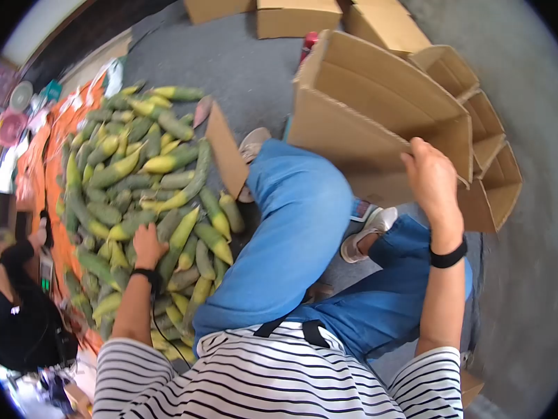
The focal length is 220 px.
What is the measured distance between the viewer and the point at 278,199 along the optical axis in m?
0.299

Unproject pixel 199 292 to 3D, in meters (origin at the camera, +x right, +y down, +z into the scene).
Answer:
(-0.252, 0.260, 0.609)

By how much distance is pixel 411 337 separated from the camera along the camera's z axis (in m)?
0.277

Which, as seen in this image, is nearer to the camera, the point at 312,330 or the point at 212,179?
the point at 312,330

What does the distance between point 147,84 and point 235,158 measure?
2.316 ft

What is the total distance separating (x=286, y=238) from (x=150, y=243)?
382mm

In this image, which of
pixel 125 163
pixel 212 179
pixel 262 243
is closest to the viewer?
pixel 262 243

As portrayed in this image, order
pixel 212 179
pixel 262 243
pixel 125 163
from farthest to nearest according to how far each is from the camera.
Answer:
pixel 212 179 > pixel 125 163 > pixel 262 243

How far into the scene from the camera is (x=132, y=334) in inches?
9.96

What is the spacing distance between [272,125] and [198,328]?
2.164 feet

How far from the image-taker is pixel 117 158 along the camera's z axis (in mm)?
580

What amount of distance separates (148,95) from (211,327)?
82.4 centimetres

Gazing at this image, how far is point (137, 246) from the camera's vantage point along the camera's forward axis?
1.500ft

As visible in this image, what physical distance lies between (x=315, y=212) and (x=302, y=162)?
8.2 cm

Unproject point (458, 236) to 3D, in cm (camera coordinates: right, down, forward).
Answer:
(23.9, 3.3, 20.9)

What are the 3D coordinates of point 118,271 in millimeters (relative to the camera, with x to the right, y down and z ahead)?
(-449, 168, 455)

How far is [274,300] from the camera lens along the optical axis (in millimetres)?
307

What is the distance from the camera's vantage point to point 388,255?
1.484 ft

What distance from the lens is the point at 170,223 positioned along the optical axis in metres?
0.568

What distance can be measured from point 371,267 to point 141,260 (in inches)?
28.03

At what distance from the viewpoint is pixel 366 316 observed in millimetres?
349

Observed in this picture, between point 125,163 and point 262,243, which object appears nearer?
point 262,243
